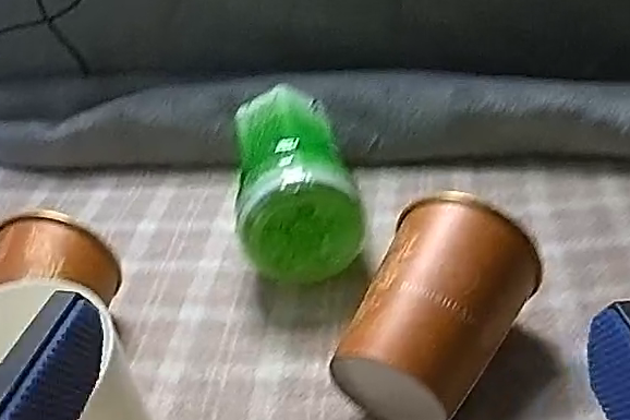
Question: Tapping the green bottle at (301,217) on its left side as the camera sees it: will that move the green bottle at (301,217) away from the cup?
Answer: No.

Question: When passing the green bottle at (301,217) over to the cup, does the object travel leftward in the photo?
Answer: No.

